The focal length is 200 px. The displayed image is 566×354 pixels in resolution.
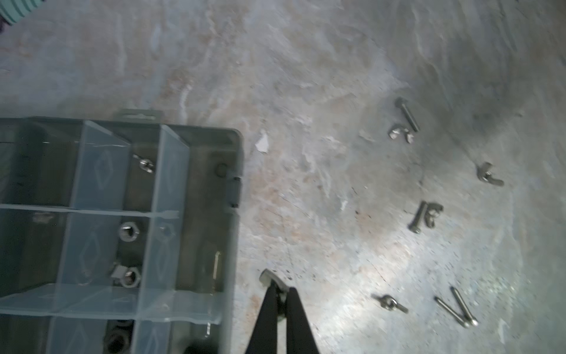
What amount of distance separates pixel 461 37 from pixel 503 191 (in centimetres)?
18.2

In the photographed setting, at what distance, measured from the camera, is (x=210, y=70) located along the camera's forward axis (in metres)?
0.236

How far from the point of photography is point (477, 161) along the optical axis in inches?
9.07

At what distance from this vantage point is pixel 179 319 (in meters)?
0.160

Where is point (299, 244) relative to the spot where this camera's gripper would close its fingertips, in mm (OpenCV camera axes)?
(20, 18, 124)

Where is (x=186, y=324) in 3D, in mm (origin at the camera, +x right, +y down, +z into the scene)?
(-96, 138, 201)

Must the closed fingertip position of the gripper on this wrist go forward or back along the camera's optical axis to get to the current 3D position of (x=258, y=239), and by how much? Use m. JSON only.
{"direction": "forward", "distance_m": 0.124}

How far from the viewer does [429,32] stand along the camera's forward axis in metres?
0.246

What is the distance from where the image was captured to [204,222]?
0.214 m

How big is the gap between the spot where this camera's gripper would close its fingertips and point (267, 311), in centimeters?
2.2

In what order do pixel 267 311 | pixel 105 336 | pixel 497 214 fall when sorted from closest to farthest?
1. pixel 267 311
2. pixel 105 336
3. pixel 497 214

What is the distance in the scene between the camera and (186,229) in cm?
21.3

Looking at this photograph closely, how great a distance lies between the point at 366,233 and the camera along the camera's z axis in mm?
222

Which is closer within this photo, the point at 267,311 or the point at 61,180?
the point at 267,311

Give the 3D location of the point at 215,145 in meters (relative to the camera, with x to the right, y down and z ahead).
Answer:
(-0.072, -0.034, 0.219)

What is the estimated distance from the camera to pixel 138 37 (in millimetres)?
239

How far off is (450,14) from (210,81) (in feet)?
1.018

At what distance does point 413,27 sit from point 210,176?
30.1 cm

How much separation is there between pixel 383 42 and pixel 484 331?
0.326 metres

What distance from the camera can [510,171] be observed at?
229 millimetres

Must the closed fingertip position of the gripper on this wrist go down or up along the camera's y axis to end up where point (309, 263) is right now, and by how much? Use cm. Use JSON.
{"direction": "down", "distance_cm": 3.7}

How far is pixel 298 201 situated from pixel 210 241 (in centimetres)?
10.3

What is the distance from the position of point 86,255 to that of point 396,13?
16.36 inches

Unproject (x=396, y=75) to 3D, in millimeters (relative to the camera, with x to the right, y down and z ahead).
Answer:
(141, -117, 240)

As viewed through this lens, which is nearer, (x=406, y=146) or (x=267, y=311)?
(x=267, y=311)

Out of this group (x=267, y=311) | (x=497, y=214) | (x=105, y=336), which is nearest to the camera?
(x=267, y=311)

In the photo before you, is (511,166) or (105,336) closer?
(105,336)
